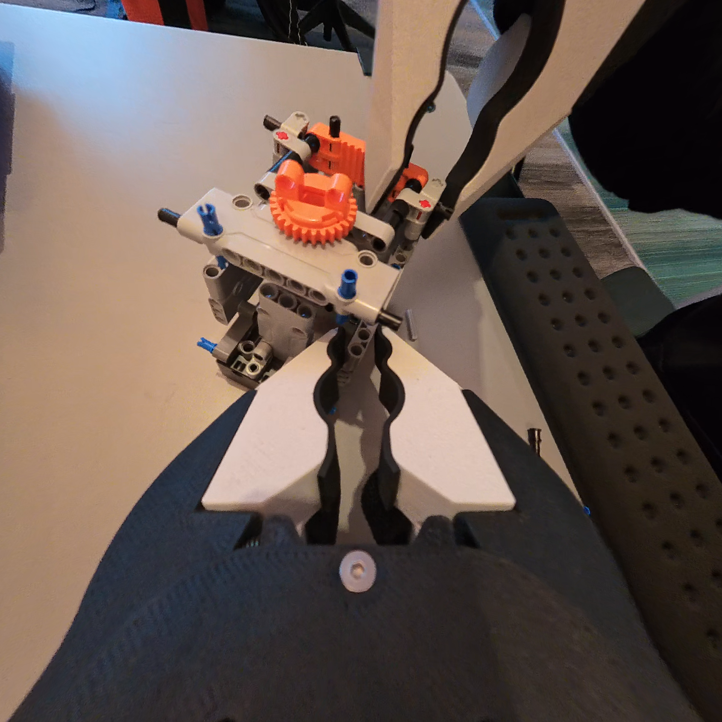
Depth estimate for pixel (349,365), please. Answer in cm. 14 cm.
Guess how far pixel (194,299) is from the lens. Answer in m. 0.19 m.
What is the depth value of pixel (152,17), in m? 1.25 m.
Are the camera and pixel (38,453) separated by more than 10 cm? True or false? True.
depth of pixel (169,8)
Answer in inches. 39 in.
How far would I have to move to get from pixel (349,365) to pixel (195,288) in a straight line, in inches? 5 in.
